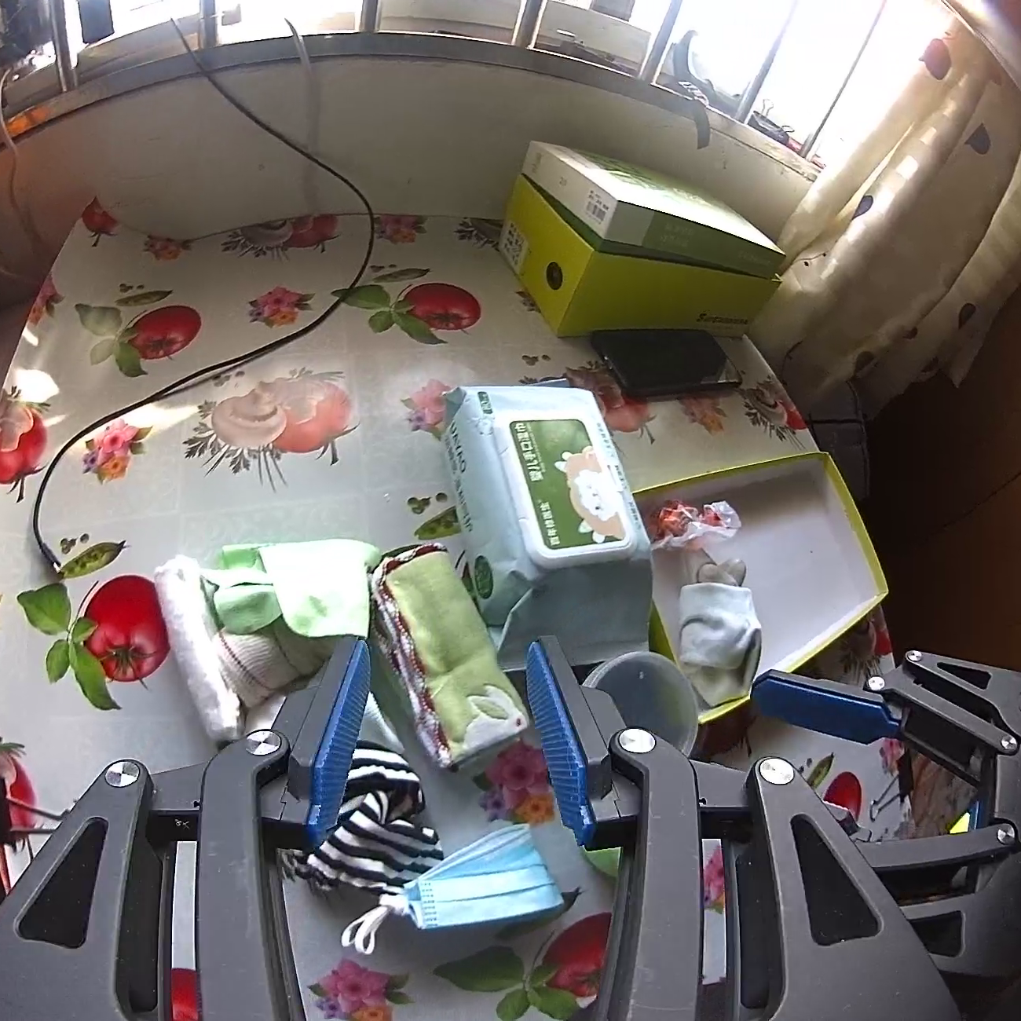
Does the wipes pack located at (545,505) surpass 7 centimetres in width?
yes
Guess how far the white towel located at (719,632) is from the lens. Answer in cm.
25.4
